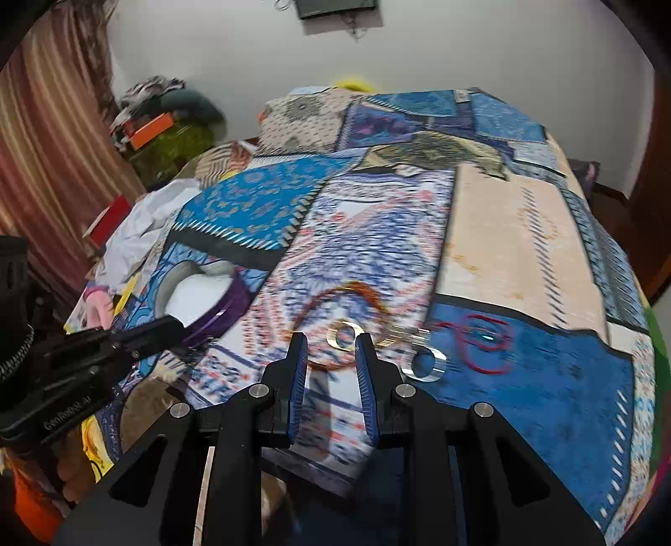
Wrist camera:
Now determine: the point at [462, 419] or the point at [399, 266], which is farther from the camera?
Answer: the point at [399, 266]
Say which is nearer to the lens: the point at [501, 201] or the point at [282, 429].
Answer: the point at [282, 429]
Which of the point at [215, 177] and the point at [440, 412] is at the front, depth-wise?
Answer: the point at [440, 412]
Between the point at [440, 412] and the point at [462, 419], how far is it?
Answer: 1.0 cm
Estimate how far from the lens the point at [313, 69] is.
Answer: 108.4 cm
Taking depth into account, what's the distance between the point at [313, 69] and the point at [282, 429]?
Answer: 156.8 cm
